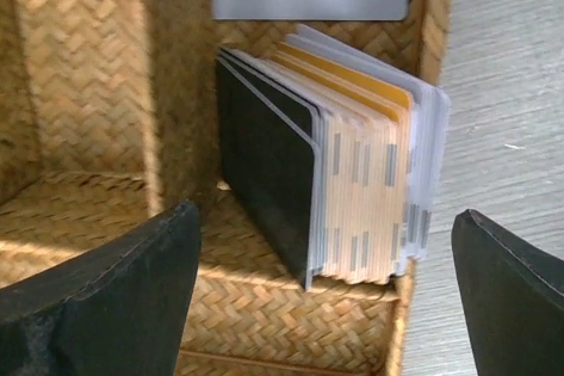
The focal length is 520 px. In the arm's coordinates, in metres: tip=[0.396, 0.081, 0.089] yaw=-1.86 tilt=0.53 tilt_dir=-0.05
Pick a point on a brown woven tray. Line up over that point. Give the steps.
Brown woven tray: pixel (25, 36)
Where the gripper would land: (328, 205)
Offset right in the picture ≈ -0.143 m
Offset up in the picture ≈ 0.038 m
Picture right, in the arm's axes = (cos(yaw), sin(yaw)) = (cos(-1.86), sin(-1.86)) = (-0.285, -0.958)
Picture up, in the arm's axes = (-sin(yaw), cos(yaw)) = (0.958, -0.285)
Move = offset right × picture right + offset up × picture up = -0.143 × (-0.285, -0.958) + 0.038 × (0.958, -0.285) = (0.077, 0.126) m
Target = tip + move = (0.396, 0.081) + (0.077, 0.126) = (0.473, 0.207) m
Length of the move = √(0.077² + 0.126²) = 0.148 m
Lined up before the move (within 0.02 m)? 0.148 ≥ 0.02, so no
